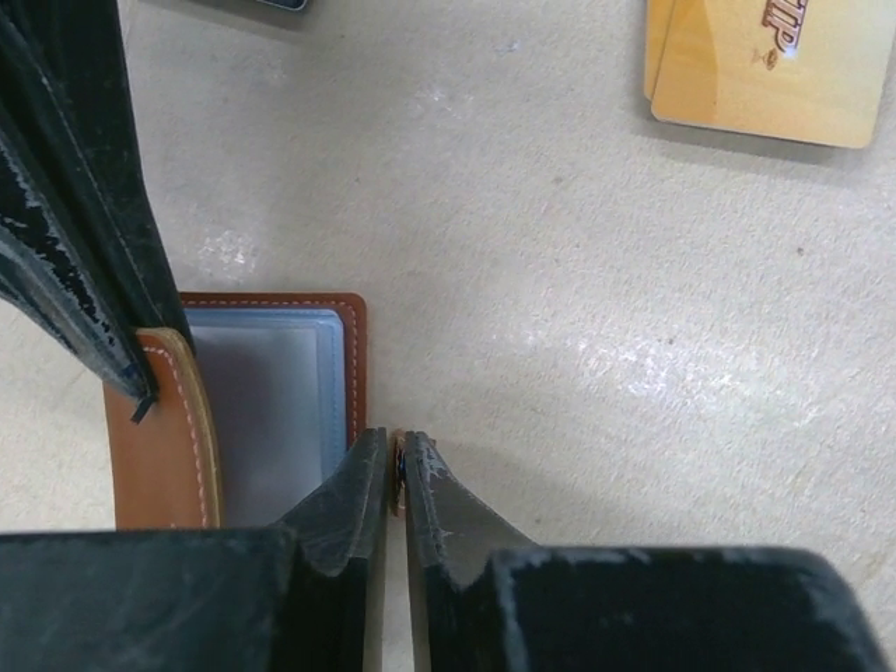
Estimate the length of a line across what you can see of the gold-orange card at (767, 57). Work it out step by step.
Real span ≈ 5.4 cm
Opposite edges: (667, 43), (884, 75)
Span in the image = √((884 - 667)² + (75 - 43)²) = 219 px
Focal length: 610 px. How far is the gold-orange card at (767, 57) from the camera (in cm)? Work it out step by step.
Distance = focal length × real span / span in the image = 610 × 5.4 / 219 = 15.0 cm
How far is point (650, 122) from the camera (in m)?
0.175
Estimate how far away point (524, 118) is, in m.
0.182
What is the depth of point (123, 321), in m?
0.108
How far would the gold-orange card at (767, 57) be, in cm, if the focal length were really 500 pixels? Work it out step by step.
Distance = focal length × real span / span in the image = 500 × 5.4 / 219 = 12.3 cm
